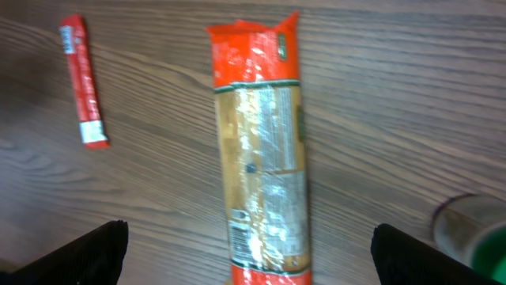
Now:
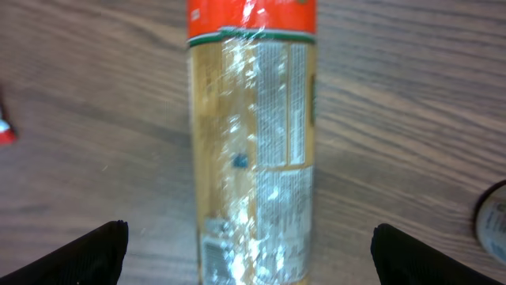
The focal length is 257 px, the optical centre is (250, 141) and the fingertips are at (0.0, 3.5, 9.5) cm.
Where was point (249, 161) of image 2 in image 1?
[256, 168]
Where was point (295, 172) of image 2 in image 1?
[288, 175]
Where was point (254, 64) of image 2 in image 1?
[255, 103]
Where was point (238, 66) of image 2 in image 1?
[244, 106]
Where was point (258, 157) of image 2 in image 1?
[262, 165]
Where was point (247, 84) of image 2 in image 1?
[251, 116]
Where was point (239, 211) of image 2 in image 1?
[251, 203]
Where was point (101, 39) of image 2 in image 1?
[163, 83]
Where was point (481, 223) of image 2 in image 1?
[438, 229]
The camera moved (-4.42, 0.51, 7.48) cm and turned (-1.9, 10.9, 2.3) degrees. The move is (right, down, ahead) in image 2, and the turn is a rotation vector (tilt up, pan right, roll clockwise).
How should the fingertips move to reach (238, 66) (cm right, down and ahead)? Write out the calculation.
Same point in image 1: (244, 106)
Lens distortion: small
Corrected for the turn = (244, 106) rotated by (1.9, -10.9, -2.3) degrees = (192, 98)
Disparity in x = 192 - 238 = -46 px
Pixels from centre = 192 - 250 = -58 px
Depth = (focal length × move right - pixels from centre × move ahead) / disparity = (257 × (-4.42) - (-58) × 7.48) / (-46) = (-1135.94 - (-433.84)) / (-46) = -702.1 / (-46) = 15.3 cm
Right of the camera = (x - centre x) × depth / focal length = (238 - 250) × 15.3 / 257 = -0.7 cm
Down from the camera = (y - centre y) × depth / focal length = (66 - 141) × 15.3 / 257 = -4.5 cm
Offset = (right, down, depth) - fingertips = (-0.7, -4.5, 15.3) - (0.0, 3.5, 9.5) = (-0.7, -8.0, 5.8) cm
Between the fingers? no
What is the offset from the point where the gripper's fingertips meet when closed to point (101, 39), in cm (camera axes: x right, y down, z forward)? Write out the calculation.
Same point in image 1: (163, 83)
Lens distortion: small
Corrected for the turn = (163, 83) rotated by (1.9, -10.9, -2.3) degrees = (100, 73)
Disparity in y = 73 - 39 = 34 px
Pixels from centre = 73 - 141 = -68 px
Depth = (focal length × move down - pixels from centre × move ahead) / disparity = (257 × 0.51 - (-68) × 7.48) / 34 = (131.07 - (-508.64)) / 34 = 639.71 / 34 = 18.8 cm
Right of the camera = (x - centre x) × depth / focal length = (101 - 250) × 18.8 / 257 = -10.9 cm
Down from the camera = (y - centre y) × depth / focal length = (39 - 141) × 18.8 / 257 = -7.5 cm
Offset = (right, down, depth) - fingertips = (-10.9, -7.5, 18.8) - (0.0, 3.5, 9.5) = (-10.9, -11.0, 9.3) cm
Between the fingers? no
